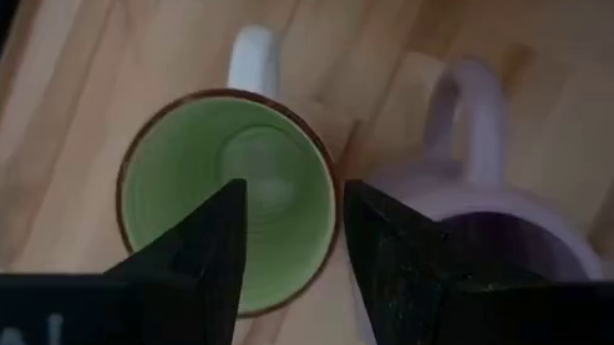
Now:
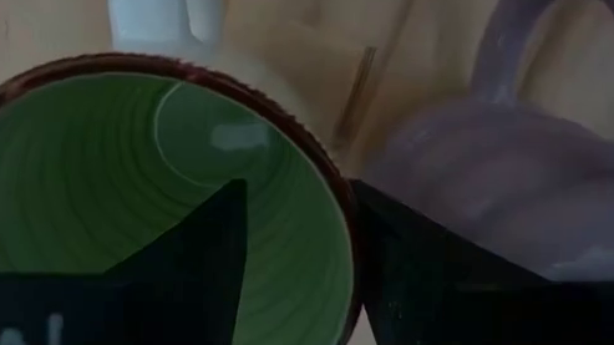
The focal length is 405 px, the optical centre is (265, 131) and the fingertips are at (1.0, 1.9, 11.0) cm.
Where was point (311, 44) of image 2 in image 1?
[319, 114]
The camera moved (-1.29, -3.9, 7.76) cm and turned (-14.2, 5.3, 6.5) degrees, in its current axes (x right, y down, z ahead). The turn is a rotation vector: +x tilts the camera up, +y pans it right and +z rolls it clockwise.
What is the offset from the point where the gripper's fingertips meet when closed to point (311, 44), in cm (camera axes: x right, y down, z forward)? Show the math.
Match in image 1: (319, 114)
Lens distortion: small
Corrected for the turn = (319, 114) rotated by (14.2, -5.3, -6.5) degrees = (274, 7)
Shift in x = 274 − 311 = -37 px
Pixels from centre = 274 − 265 = 9 px
Depth = (focal length × move right − pixels from centre × move ahead) / shift = (405 × (-1.29) − 9 × 7.76) / (-37) = (-522.45 − 69.84) / (-37) = -592.29 / (-37) = 16.0 cm
Right of the camera = (x − centre x) × depth / focal length = (311 − 265) × 16.0 / 405 = 1.8 cm
Down from the camera = (y − centre y) × depth / focal length = (44 − 131) × 16.0 / 405 = -3.4 cm
From the fingertips = (right, down, depth) − fingertips = (1.8, -3.4, 16.0) − (1.0, 1.9, 11.0) = (0.8, -5.3, 5.0) cm
Between the fingers? no
